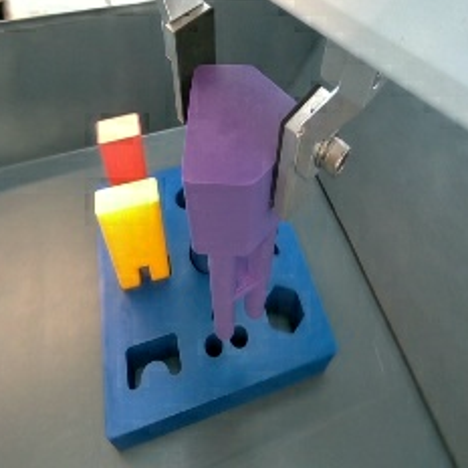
Of the large thick square blue board and the yellow block at [130, 214], the shallower in depth is the yellow block.
The longest side of the yellow block at [130, 214] is approximately seven centimetres.
To grasp the yellow block at [130, 214], the gripper must open about five centimetres.
A straight line from the large thick square blue board at [142, 325] to the yellow block at [130, 214] would be ten centimetres long.
